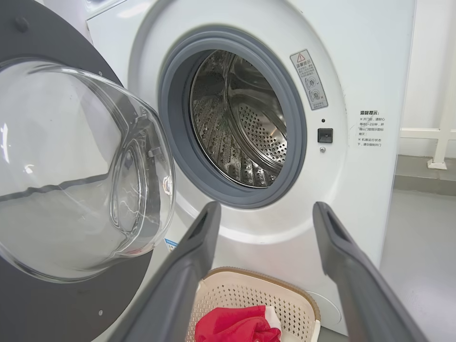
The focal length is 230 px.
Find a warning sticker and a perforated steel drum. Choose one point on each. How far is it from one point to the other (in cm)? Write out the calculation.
Warning sticker: at (300, 58), depth ≈ 32.6 cm
Perforated steel drum: at (237, 118), depth ≈ 87.0 cm
Difference in the image plane ≈ 16.1 cm
Depth difference = 87.0 - 32.6 = 54.4 cm
Straight-line distance = sqrt(difference in the image plane^2 + depth difference^2) = sqrt(16.1^2 + 54.4^2) = 56.7 cm
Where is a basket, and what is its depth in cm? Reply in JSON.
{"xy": [233, 288], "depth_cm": 60.3}
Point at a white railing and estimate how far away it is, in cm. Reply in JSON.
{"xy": [444, 134], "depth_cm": 101.7}
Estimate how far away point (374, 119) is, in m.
0.297
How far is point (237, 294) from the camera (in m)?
0.606
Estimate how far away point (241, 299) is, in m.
0.607
